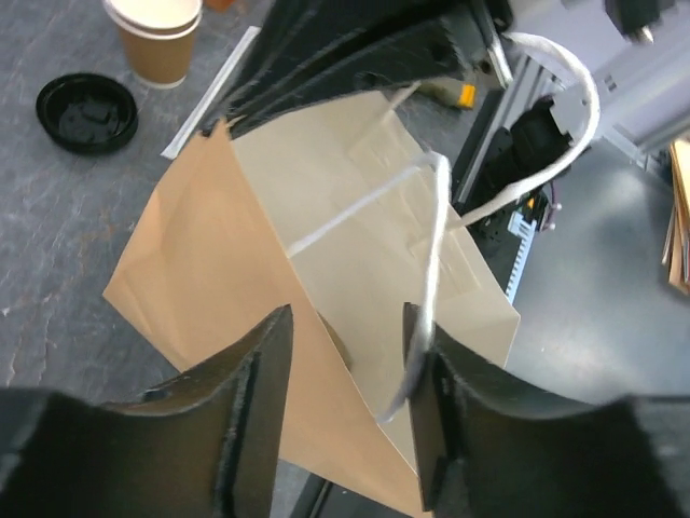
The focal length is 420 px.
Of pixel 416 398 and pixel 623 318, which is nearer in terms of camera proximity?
pixel 416 398

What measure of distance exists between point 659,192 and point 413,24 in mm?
838

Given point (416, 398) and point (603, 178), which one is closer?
point (416, 398)

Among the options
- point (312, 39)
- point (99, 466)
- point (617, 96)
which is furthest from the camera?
point (617, 96)

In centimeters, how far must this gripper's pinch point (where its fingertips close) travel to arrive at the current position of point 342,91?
9.2

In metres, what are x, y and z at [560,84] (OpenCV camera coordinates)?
(0.389, -0.328, 0.781)

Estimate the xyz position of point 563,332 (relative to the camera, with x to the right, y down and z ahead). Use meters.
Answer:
(0.296, 0.101, 0.586)

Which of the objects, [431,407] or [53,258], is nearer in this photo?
[431,407]

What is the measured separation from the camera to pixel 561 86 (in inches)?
30.73

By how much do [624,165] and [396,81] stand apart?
780 millimetres

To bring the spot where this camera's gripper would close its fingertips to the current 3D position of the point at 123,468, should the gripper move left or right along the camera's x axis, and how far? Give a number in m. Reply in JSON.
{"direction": "left", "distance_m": 0.025}

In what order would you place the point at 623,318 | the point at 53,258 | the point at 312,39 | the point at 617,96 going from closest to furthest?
the point at 312,39, the point at 53,258, the point at 617,96, the point at 623,318

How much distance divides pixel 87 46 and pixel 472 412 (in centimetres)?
58.4

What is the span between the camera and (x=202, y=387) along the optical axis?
0.079m

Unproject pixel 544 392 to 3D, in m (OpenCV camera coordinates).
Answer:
(0.036, 0.024, 0.077)

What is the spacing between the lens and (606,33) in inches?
27.30

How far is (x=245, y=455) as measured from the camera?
0.088 metres

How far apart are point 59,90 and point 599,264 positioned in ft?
2.447

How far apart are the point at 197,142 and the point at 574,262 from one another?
608 millimetres

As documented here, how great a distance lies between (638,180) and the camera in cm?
76.8

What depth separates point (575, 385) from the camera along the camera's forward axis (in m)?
0.564

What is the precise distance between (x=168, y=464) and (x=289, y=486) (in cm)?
40.0

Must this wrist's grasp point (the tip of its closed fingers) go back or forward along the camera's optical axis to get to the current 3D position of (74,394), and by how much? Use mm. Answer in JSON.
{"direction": "forward", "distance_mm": 218}

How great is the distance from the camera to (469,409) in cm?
7.1

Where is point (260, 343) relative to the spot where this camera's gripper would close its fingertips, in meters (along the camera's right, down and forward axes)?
(-0.021, 0.002, -0.043)

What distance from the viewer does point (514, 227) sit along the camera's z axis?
617 mm

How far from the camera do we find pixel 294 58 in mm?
168
